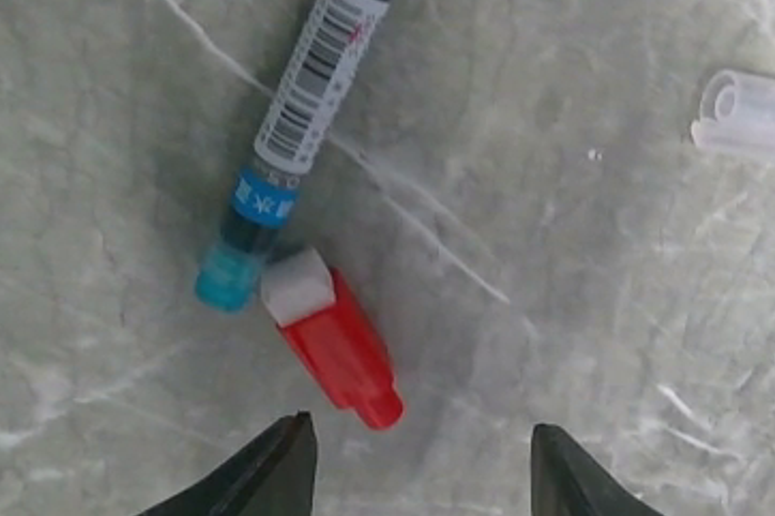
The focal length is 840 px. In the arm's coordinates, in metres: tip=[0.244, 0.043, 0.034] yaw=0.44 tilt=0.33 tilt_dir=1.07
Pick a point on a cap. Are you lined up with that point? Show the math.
Cap: pixel (309, 298)
Spot straight below the gripper: (398, 363)
Offset right in the picture ≈ -0.016 m
Offset up in the picture ≈ 0.020 m
Picture right, in the arm's axes = (cos(yaw), sin(yaw)) = (cos(0.44), sin(0.44)) = (0.905, 0.426)
Picture up, in the arm's axes = (-sin(yaw), cos(yaw)) = (-0.426, 0.905)
Move = offset right × picture right + offset up × picture up = -0.016 × (0.905, 0.426) + 0.020 × (-0.426, 0.905) = (-0.023, 0.011) m
Goal = tip + move = (0.244, 0.043) + (-0.023, 0.011) = (0.221, 0.054) m
Distance to move = √((-0.023)² + 0.011²) = 0.025 m
Lined up (within 0.02 m)? 0.025 ≥ 0.02, so no
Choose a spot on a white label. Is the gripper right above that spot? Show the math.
White label: pixel (341, 22)
Spot straight below the gripper: (398, 363)
Offset right in the picture ≈ -0.006 m
Offset up in the picture ≈ 0.067 m
Picture right, in the arm's axes = (cos(yaw), sin(yaw)) = (cos(0.44), sin(0.44)) = (0.905, 0.426)
Picture up, in the arm's axes = (-sin(yaw), cos(yaw)) = (-0.426, 0.905)
Move = offset right × picture right + offset up × picture up = -0.006 × (0.905, 0.426) + 0.067 × (-0.426, 0.905) = (-0.034, 0.058) m
Goal = tip + move = (0.244, 0.043) + (-0.034, 0.058) = (0.210, 0.101) m
Distance to move = √((-0.034)² + 0.058²) = 0.067 m
Lined up (within 0.02 m)? 0.067 ≥ 0.02, so no
